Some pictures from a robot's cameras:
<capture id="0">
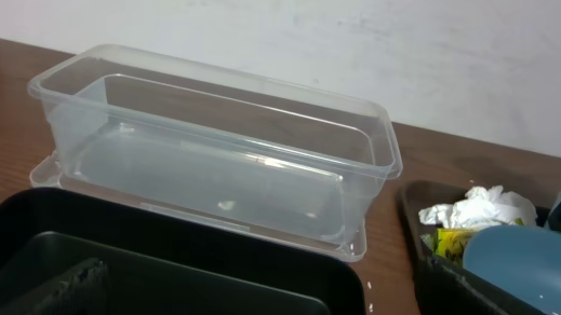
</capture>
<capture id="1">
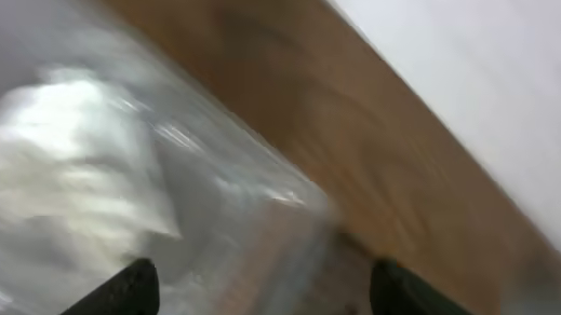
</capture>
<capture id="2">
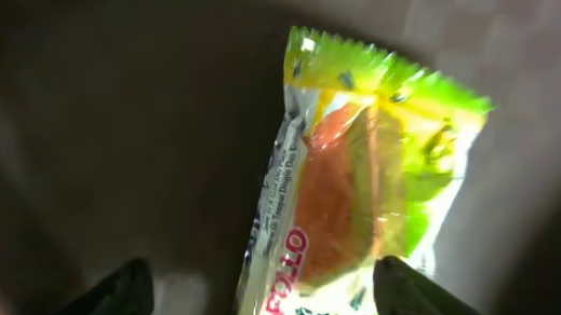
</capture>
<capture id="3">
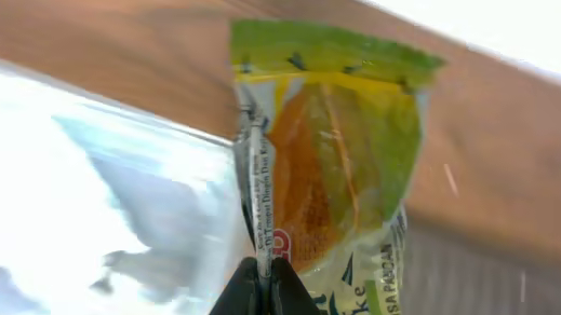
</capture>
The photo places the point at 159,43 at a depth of 293 millimeters.
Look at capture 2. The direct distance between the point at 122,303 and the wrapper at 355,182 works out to 61 millimeters.
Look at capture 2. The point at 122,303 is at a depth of 78 millimeters.
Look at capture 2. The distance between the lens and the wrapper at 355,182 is 88 millimeters.
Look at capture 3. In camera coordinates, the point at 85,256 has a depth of 249 millimeters.
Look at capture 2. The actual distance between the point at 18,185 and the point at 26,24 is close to 46 millimeters.
